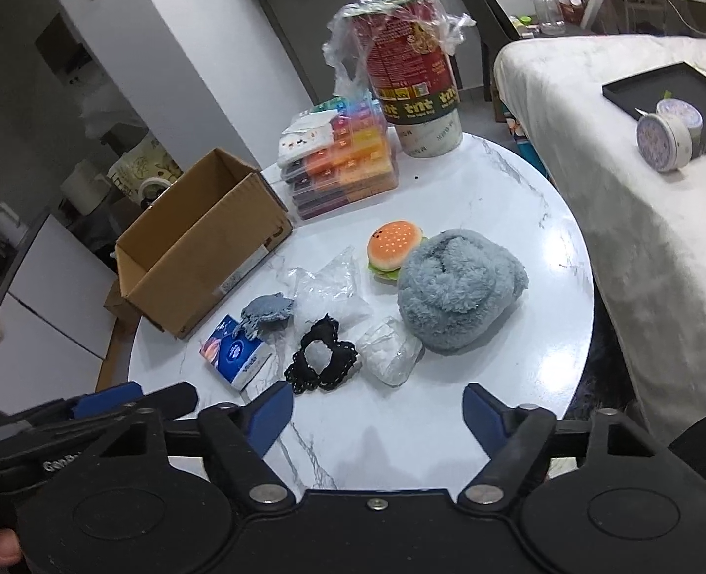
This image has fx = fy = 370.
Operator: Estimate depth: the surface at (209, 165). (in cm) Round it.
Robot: roughly 48 cm
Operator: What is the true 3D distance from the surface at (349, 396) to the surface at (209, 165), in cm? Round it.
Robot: roughly 38 cm
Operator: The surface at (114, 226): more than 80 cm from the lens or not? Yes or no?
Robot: yes
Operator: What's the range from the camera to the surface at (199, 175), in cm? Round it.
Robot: roughly 48 cm
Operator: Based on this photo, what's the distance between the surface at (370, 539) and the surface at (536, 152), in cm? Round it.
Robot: roughly 125 cm
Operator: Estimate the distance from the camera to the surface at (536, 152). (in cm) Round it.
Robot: roughly 104 cm
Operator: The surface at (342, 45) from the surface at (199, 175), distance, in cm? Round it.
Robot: roughly 27 cm
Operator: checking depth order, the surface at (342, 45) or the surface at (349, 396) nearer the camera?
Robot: the surface at (349, 396)
